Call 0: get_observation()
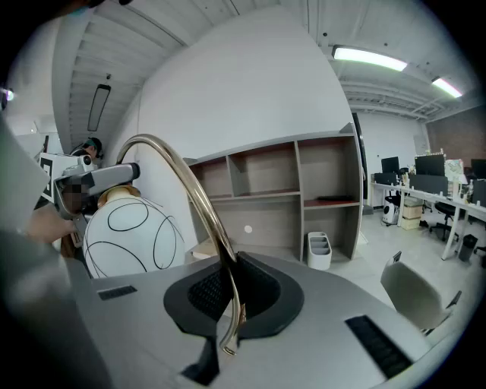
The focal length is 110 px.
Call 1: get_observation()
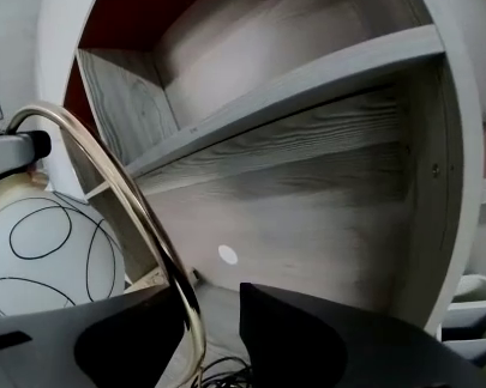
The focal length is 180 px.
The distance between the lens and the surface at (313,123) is 7.2 inches.
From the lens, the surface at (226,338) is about 11.5 inches away.
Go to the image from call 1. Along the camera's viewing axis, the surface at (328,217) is 8.8 inches out.
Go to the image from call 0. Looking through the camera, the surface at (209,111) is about 25.5 inches away.
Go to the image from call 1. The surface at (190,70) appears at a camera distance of 9.0 inches.
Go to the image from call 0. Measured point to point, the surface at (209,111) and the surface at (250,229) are 31.7 inches apart.
